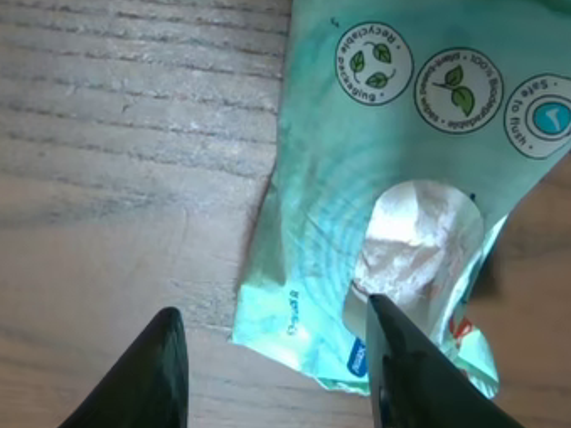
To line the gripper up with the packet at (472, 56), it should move four centimetres to the right and five centimetres up.
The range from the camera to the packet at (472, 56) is nine centimetres.
